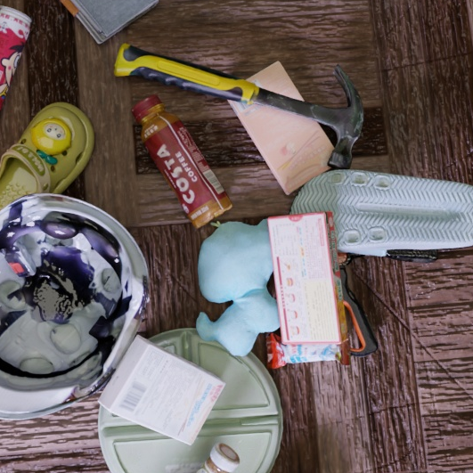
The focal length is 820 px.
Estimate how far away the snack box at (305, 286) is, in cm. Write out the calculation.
Edges: (300, 214), (314, 344)
Real size across the view ≈ 15.8 cm
Size in the image = √((314 − 300)² + (344 − 214)²) = 131 px
Depth = focal length × real size / size in the image = 820 × 15.8 / 131 = 98.9 cm
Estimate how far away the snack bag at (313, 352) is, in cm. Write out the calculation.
Edges: (266, 351), (349, 347)
Real size across the view ≈ 10.3 cm
Size in the image = √((349 − 266)² + (351 − 347)²) = 83 px
Depth = focal length × real size / size in the image = 820 × 10.3 / 83 = 101.8 cm
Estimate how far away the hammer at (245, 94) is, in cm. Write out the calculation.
Edges: (123, 44), (355, 143)
Real size across the view ≈ 32.1 cm
Size in the image = √((355 − 123)² + (143 − 44)²) = 252 px
Depth = focal length × real size / size in the image = 820 × 32.1 / 252 = 104.5 cm
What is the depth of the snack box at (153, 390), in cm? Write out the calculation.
Edges: (116, 369), (207, 418)
Real size across the view ≈ 11.9 cm
Size in the image = √((207 − 116)² + (418 − 369)²) = 103 px
Depth = focal length × real size / size in the image = 820 × 11.9 / 103 = 94.7 cm
